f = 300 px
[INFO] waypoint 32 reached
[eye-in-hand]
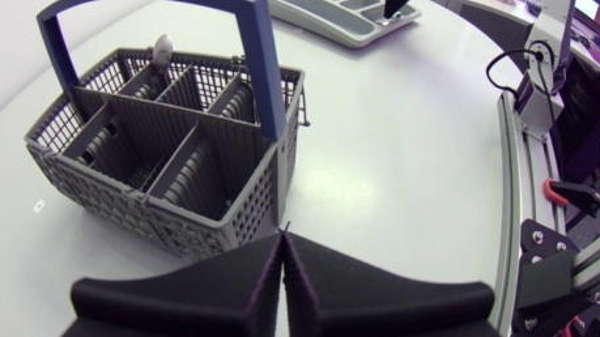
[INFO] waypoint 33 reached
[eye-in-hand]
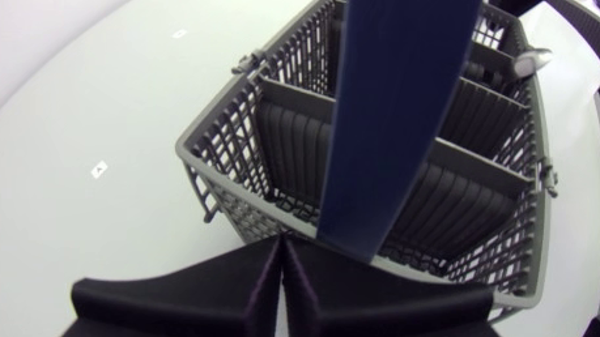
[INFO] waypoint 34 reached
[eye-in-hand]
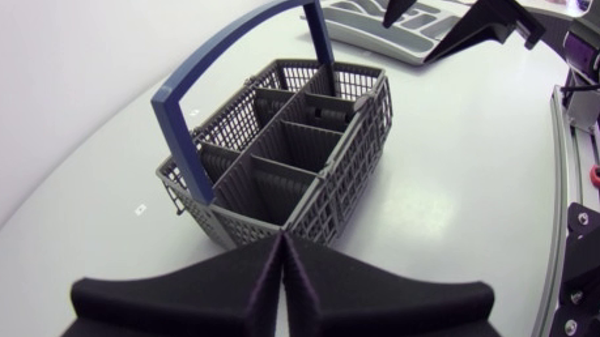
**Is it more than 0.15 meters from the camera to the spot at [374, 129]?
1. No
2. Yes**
2. Yes

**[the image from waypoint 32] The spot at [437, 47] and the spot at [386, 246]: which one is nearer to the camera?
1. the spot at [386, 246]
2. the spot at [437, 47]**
1. the spot at [386, 246]

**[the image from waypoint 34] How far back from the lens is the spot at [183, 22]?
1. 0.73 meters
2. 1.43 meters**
1. 0.73 meters

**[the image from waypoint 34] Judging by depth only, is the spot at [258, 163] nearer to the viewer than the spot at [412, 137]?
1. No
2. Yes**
2. Yes

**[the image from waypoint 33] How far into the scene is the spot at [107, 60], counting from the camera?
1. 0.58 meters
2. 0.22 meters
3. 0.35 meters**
3. 0.35 meters

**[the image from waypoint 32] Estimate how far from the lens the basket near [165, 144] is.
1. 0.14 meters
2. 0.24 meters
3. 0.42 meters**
2. 0.24 meters

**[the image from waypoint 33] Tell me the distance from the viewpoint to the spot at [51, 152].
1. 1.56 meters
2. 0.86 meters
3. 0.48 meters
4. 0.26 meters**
4. 0.26 meters

